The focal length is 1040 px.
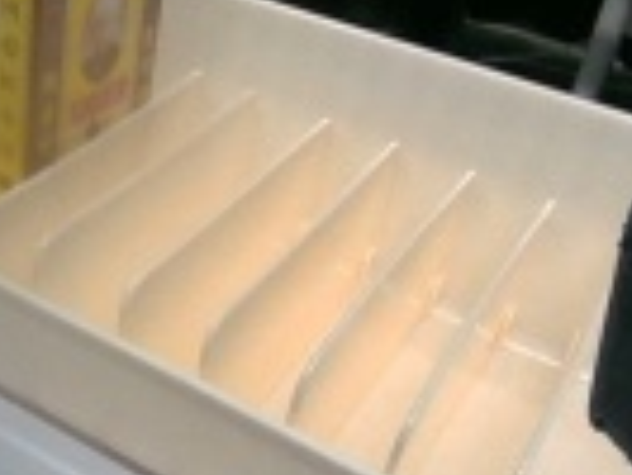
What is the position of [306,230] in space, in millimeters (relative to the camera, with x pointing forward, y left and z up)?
(296, 4, 2)

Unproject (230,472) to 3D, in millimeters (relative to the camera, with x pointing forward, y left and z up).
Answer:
(268, 23, -60)

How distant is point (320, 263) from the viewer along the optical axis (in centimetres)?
31.0

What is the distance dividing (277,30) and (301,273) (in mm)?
104

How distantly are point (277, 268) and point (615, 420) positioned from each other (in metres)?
0.184

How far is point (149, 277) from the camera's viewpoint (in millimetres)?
269

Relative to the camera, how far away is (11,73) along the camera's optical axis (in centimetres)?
28.5

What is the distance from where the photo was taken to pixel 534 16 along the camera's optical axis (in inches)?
90.59

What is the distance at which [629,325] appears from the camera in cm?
9.9

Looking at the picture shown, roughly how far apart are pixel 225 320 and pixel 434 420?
99 millimetres

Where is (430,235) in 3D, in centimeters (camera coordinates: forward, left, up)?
(31.8, -3.2, 0.1)

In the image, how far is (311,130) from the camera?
0.366m

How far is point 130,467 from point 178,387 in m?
0.051

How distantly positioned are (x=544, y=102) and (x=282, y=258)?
0.347ft

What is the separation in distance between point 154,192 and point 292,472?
0.338 feet

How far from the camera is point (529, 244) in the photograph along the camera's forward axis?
349 millimetres

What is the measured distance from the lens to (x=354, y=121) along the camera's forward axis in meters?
0.360

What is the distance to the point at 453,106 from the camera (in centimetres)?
34.7
